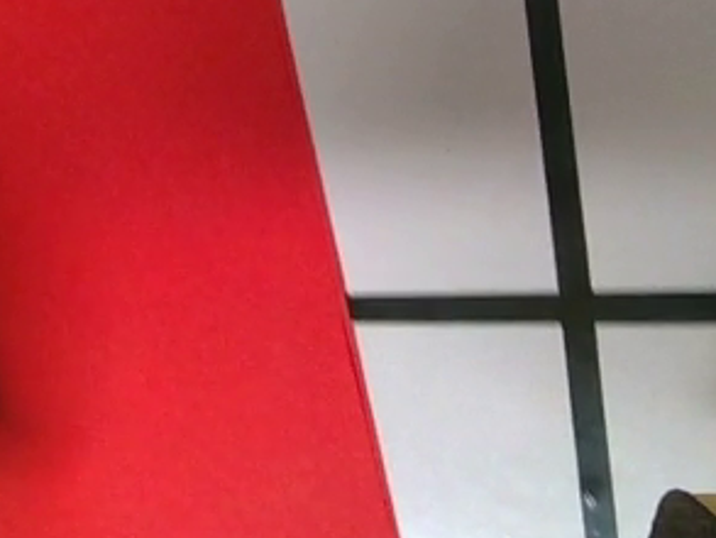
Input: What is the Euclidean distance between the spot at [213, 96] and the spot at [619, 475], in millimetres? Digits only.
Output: 73
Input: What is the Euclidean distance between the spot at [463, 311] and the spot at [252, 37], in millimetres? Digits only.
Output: 47
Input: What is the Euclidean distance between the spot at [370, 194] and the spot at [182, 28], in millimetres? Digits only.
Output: 38
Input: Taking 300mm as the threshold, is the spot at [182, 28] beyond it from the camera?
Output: no
